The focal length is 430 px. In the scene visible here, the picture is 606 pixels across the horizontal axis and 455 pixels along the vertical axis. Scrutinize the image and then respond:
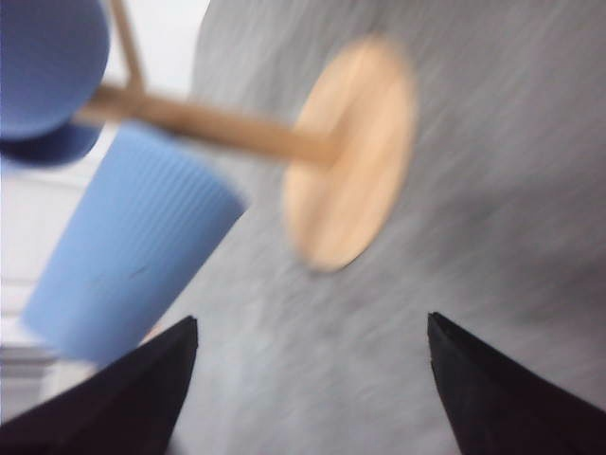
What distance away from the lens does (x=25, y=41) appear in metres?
0.169

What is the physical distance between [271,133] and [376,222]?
86mm

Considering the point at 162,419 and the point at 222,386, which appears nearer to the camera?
the point at 162,419

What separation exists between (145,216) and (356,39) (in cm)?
21.2

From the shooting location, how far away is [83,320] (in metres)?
0.183

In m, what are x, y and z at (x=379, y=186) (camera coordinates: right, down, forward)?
(0.039, -0.023, 0.245)

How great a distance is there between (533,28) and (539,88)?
1.05 inches

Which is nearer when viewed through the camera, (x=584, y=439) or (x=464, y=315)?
(x=584, y=439)

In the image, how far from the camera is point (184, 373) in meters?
0.112

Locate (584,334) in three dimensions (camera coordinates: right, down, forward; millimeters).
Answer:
(92, 36, 144)

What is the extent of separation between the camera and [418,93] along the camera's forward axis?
23.8cm

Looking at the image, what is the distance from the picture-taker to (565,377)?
0.484 ft

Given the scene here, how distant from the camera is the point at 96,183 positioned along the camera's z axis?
0.607ft

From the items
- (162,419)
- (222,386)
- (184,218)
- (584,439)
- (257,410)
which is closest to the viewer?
(584,439)

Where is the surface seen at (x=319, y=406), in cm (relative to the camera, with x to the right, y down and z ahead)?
(0.6, 12.0, 28.7)

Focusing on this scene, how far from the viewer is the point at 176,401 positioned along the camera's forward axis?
109 mm

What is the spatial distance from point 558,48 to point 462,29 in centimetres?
6.0

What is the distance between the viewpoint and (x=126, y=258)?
7.14 inches

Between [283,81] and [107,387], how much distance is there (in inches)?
15.45

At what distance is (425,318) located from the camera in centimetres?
21.1

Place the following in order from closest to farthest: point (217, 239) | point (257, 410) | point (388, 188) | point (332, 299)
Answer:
point (217, 239) < point (388, 188) < point (332, 299) < point (257, 410)

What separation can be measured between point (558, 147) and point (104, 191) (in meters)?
0.181
